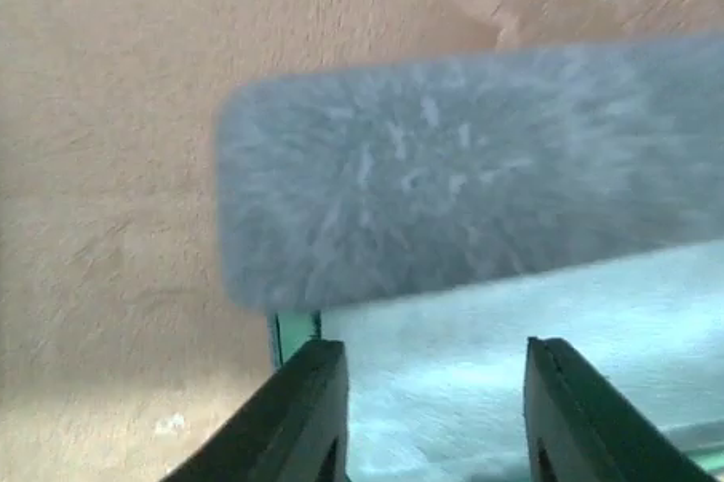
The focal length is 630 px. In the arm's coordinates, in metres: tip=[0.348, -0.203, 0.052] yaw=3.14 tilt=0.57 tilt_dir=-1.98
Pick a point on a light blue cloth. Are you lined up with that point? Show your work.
Light blue cloth: pixel (716, 334)
Where the gripper would land: (398, 329)
Error right in the picture ≈ 0.072 m
Error up in the picture ≈ -0.005 m
Picture right, in the arm's axes = (cos(yaw), sin(yaw)) = (cos(3.14), sin(3.14)) = (-1.000, 0.002)
Picture up, in the arm's axes = (-sin(yaw), cos(yaw)) = (-0.002, -1.000)
Move = error right × picture right + error up × picture up = 0.072 × (-1.000, 0.002) + (-0.005) × (-0.002, -1.000) = (-0.072, 0.005) m
Goal = tip + move = (0.348, -0.203) + (-0.072, 0.005) = (0.276, -0.198) m
Distance to move = √((-0.072)² + 0.005²) = 0.072 m
Lined up (within 0.02 m)? 0.072 ≥ 0.02, so no
